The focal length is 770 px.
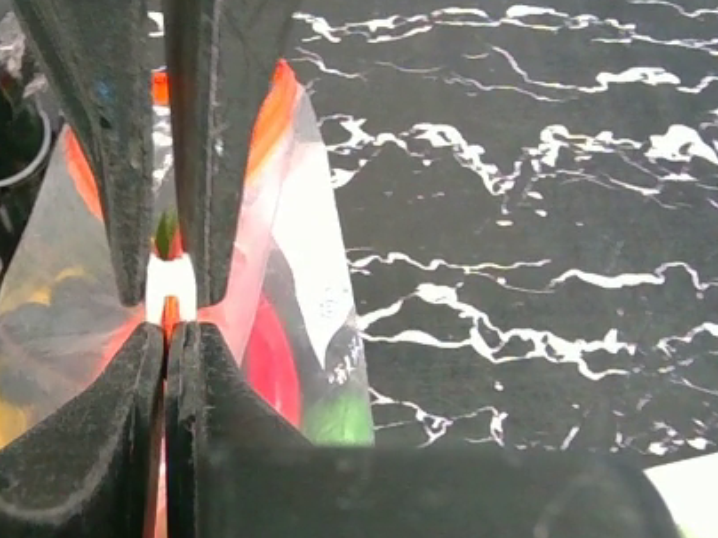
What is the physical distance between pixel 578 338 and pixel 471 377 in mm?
65

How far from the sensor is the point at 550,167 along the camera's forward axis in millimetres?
484

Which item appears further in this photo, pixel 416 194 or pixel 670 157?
pixel 670 157

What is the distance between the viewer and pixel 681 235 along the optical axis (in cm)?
48.0

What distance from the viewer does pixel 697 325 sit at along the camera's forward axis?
1.497 ft

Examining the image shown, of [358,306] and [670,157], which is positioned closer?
[358,306]

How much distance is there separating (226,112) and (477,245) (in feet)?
1.10

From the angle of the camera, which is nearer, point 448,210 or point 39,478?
point 39,478

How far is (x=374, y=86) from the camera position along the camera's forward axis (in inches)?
19.18

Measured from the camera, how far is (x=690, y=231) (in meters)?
0.48

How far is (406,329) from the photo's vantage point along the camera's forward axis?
41.9 cm

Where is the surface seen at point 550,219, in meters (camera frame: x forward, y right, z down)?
(0.468, 0.106, -0.029)

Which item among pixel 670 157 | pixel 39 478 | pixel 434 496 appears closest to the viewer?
pixel 434 496

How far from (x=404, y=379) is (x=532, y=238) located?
4.59 inches

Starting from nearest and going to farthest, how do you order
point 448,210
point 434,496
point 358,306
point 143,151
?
1. point 434,496
2. point 143,151
3. point 358,306
4. point 448,210

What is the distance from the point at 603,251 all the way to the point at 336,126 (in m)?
0.17

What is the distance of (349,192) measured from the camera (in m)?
0.45

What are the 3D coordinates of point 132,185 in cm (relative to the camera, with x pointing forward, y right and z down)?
(12.8, -3.9, -1.4)

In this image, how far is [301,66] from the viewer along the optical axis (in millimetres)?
483

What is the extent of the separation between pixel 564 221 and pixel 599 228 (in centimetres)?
2.1

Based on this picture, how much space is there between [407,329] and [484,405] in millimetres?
53

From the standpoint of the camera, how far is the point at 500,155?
18.97 inches

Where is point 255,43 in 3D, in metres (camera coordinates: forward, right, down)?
(0.120, -0.017, -0.036)
